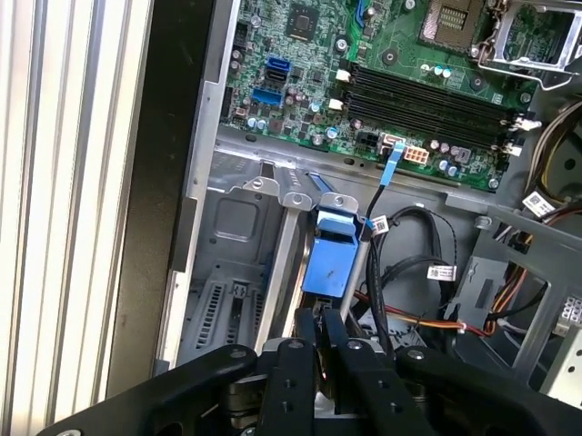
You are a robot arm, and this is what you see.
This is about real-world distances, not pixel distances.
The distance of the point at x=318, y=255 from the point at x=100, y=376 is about 32 cm.
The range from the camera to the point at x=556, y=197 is 31 cm.
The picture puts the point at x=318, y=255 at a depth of 17 cm.
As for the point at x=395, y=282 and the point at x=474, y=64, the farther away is the point at x=395, y=282.
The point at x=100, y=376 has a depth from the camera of 36 cm.
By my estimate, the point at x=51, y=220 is 31 cm from the camera.
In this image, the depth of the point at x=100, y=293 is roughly 34 cm.
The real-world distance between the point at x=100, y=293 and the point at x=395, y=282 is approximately 28 cm.
